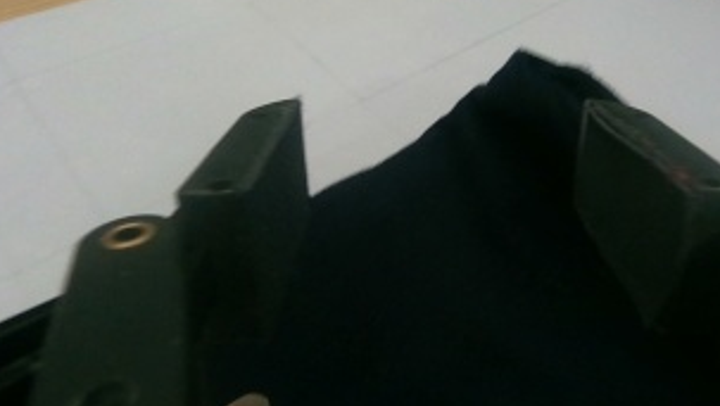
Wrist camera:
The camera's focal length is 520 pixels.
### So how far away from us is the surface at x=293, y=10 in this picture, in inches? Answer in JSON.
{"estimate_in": 11.5}

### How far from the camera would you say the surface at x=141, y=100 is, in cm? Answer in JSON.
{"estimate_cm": 24.2}

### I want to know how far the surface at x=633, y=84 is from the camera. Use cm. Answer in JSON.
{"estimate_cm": 26.8}

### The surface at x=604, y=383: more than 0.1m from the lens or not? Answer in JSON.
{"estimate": true}

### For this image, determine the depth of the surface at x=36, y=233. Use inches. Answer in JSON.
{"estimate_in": 7.8}

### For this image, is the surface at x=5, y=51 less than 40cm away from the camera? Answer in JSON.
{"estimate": true}

